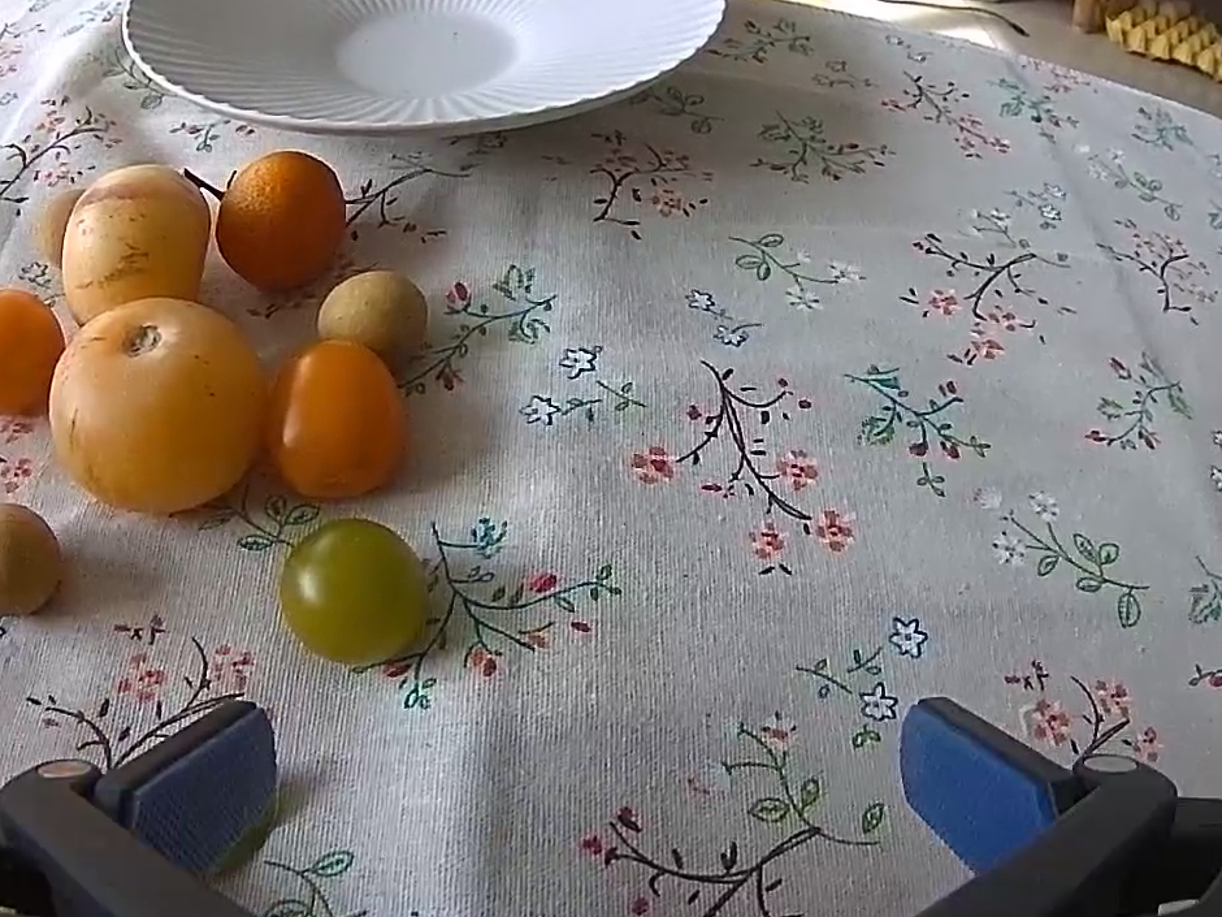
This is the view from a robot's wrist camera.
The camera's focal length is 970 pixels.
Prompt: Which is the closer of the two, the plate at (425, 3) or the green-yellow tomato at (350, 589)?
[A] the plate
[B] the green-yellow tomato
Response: [B]

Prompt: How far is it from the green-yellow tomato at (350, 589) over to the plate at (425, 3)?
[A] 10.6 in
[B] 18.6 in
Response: [A]

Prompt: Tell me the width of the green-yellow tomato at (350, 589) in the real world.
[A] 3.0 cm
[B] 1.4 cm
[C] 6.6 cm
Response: [A]

